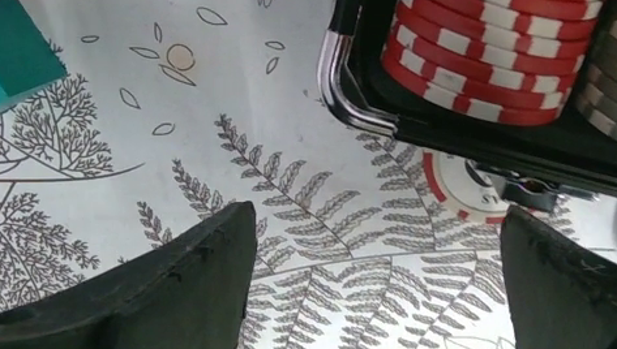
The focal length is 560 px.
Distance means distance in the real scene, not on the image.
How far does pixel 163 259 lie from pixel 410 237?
8.1 centimetres

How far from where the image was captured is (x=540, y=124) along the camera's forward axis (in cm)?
10.5

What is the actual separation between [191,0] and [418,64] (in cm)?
7.2

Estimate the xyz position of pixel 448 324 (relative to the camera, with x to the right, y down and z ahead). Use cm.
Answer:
(4.4, 4.7, 17.4)

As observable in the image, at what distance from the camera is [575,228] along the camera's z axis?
156 millimetres

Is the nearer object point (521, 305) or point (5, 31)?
point (521, 305)

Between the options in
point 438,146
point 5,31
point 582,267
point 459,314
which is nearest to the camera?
point 582,267

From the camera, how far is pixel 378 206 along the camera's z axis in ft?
0.533

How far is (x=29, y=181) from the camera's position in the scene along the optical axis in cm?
17.6

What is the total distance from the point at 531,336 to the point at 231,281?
0.066m

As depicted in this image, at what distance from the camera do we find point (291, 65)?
15.1cm

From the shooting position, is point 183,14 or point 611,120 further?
point 183,14

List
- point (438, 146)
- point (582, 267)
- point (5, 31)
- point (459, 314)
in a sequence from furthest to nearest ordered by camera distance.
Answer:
point (459, 314)
point (5, 31)
point (438, 146)
point (582, 267)

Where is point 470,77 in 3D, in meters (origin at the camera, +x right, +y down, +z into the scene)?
(0.029, -0.018, 0.098)

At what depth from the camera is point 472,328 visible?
0.570ft

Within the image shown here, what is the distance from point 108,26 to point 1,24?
0.024 meters

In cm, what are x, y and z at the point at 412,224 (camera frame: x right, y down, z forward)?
(3.1, 1.5, 16.3)

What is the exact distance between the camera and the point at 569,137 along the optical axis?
105mm

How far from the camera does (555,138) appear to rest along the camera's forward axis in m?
0.105

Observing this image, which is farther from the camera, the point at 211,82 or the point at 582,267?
the point at 211,82

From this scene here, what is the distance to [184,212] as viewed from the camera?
172 millimetres

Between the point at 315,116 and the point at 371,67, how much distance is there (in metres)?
0.043

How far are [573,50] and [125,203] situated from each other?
5.17 inches
